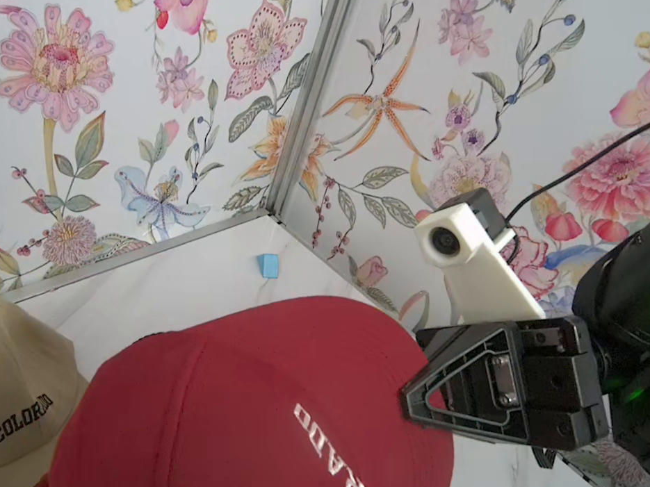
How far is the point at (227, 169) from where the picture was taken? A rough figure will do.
89cm

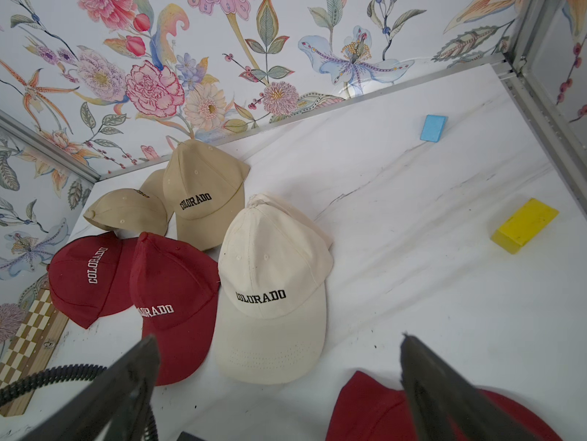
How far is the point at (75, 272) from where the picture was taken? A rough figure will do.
48cm

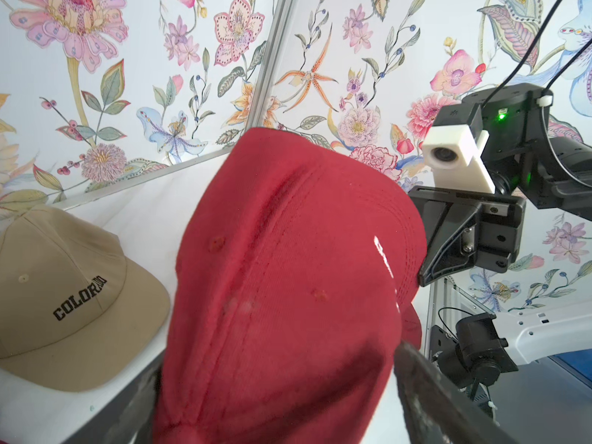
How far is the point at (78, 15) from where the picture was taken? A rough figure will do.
36cm

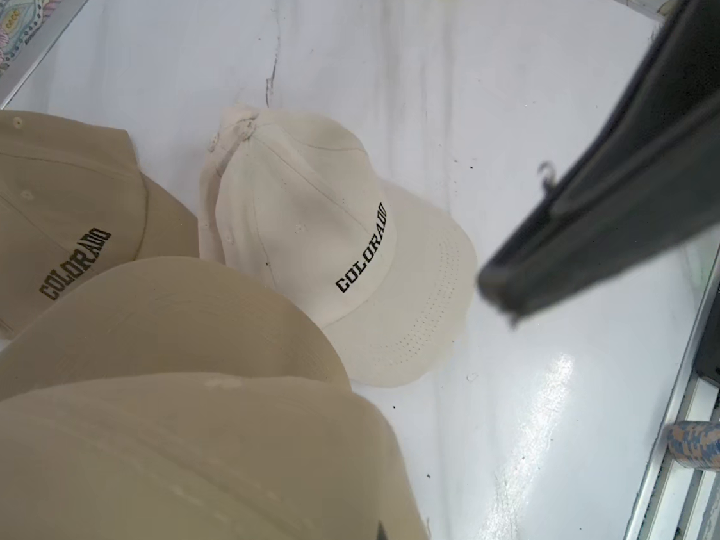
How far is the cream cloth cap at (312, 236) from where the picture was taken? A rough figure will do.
32cm

